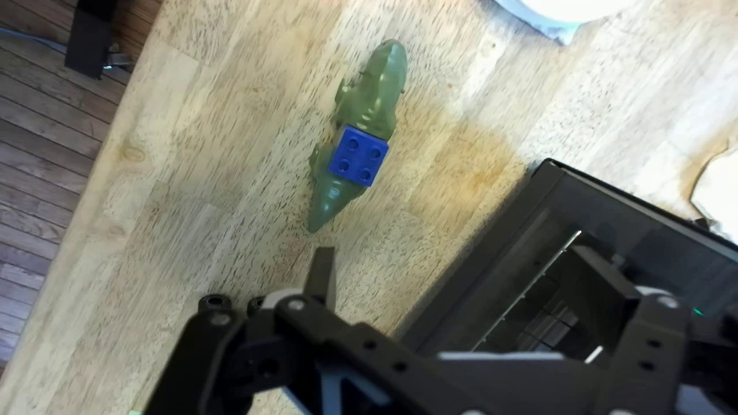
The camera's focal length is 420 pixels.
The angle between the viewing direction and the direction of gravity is 24°.
